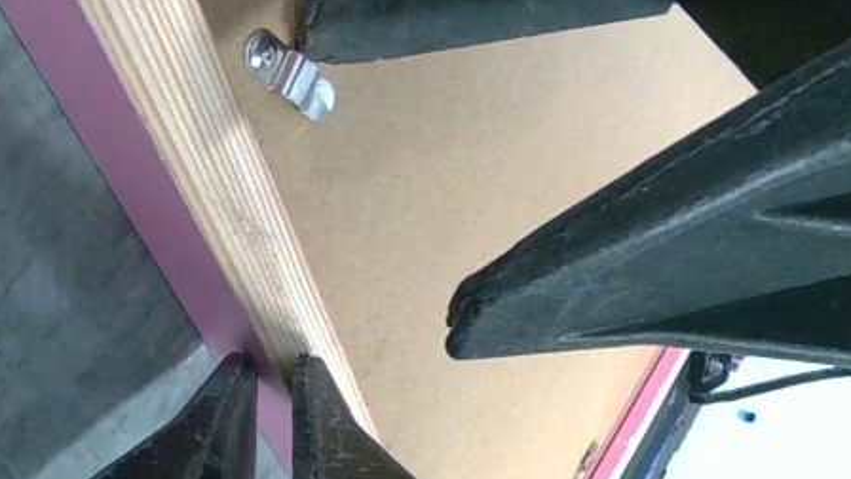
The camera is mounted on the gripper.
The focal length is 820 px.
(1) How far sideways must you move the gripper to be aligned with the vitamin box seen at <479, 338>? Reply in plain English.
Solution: I can't find the vitamin box in this picture.
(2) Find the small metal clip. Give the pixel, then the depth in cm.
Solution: <293, 71>, 13.7 cm
